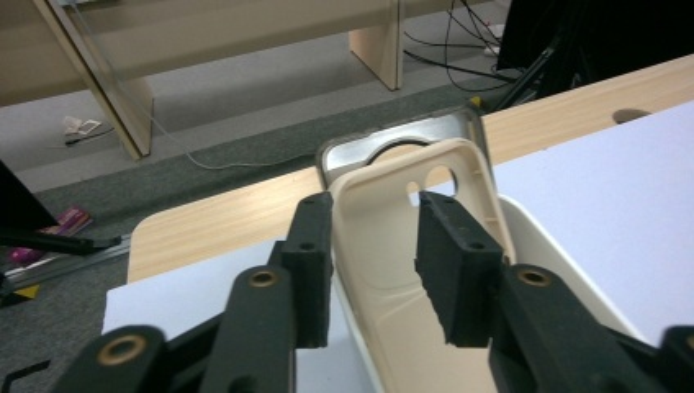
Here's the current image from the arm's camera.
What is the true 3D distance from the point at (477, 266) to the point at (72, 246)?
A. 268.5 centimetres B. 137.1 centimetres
B.
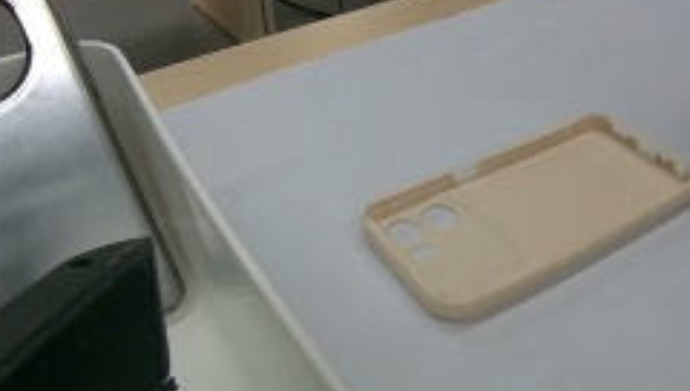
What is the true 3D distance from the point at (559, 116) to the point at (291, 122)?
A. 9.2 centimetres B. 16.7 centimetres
B.
